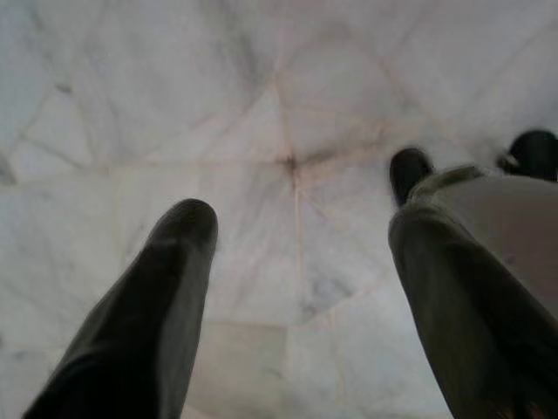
Which lies at the greater depth: point x=209, y=209 or point x=261, y=134?
Answer:
point x=261, y=134
Am I right that point x=291, y=154 is closer to the camera than point x=57, y=307, or not? Return a boolean.
Answer:
true
How far is point x=227, y=316 from where the picture was taken? Report lengths in inches.
Answer:
26.5
What's the distance to point x=459, y=229 from the camera position? Report lengths in inches.
Answer:
3.2
Camera-to-point x=332, y=363 range? Report lengths in inches.
Answer:
25.7
